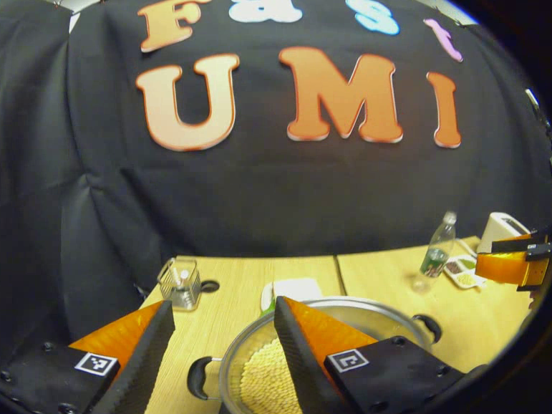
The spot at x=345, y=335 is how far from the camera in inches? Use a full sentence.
Seen from the camera, the spot at x=345, y=335 lies at a depth of 3.4 in.
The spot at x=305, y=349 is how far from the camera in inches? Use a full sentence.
Seen from the camera, the spot at x=305, y=349 lies at a depth of 3.0 in.
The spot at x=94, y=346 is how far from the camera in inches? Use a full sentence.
Seen from the camera, the spot at x=94, y=346 lies at a depth of 2.1 in.
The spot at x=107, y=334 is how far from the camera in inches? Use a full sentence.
Seen from the camera, the spot at x=107, y=334 lies at a depth of 2.6 in.
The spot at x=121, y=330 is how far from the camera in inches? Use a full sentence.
Seen from the camera, the spot at x=121, y=330 lies at a depth of 2.9 in.
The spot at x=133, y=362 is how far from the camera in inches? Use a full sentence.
Seen from the camera, the spot at x=133, y=362 lies at a depth of 2.0 in.
